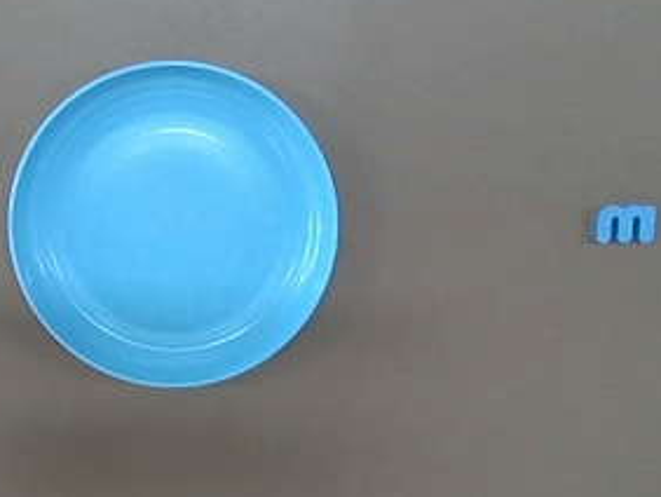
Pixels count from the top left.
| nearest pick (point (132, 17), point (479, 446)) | point (132, 17) |
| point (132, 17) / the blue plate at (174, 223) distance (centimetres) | 12.6 |
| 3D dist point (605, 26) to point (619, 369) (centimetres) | 21.8 |
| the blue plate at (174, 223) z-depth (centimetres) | 55.1 |
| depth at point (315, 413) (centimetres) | 59.3 |
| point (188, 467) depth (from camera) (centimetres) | 58.4 |
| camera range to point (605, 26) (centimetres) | 58.4 |
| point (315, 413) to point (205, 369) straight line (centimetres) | 8.4 |
